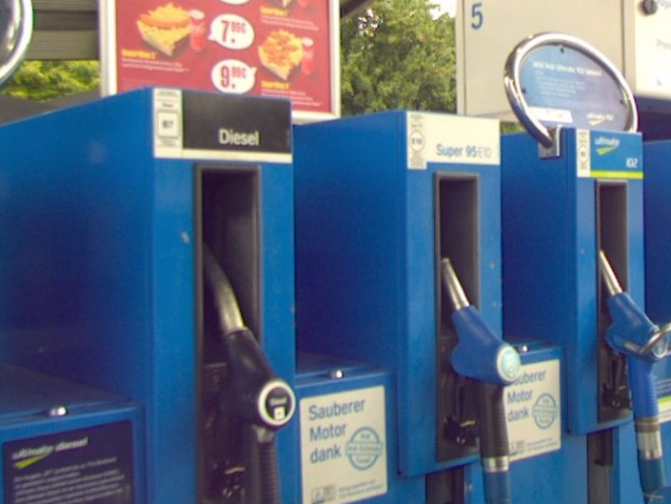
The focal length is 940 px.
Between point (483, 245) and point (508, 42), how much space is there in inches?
16.9

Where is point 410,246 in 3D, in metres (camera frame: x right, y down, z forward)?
(0.16, -0.01, 1.97)

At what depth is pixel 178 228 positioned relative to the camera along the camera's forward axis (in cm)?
184

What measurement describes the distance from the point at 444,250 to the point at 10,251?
95cm

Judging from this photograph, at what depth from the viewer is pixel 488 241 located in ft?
6.36

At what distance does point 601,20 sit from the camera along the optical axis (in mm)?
1876

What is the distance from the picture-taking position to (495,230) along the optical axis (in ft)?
5.80

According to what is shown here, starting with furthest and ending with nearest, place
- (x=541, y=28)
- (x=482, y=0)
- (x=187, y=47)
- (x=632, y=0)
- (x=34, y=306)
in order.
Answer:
(x=34, y=306), (x=482, y=0), (x=632, y=0), (x=541, y=28), (x=187, y=47)

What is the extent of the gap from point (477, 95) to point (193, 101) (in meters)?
0.49

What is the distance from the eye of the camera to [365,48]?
5.44 feet

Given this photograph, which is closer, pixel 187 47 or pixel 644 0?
pixel 187 47

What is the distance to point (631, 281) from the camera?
25379 mm

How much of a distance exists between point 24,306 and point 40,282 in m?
0.07

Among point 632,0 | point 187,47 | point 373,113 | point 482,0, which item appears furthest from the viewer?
point 482,0

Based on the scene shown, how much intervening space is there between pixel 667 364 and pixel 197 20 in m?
9.74

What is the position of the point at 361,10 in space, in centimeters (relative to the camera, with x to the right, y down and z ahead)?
(5, -41, 166)

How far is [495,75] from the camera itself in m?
1.55

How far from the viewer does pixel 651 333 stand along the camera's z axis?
1244 cm

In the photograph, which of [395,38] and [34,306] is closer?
[395,38]

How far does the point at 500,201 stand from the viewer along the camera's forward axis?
5.75 feet

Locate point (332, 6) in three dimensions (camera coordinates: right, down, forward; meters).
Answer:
(0.00, -0.39, 1.56)

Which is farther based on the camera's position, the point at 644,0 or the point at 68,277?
the point at 68,277

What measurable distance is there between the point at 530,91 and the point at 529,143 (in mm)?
262
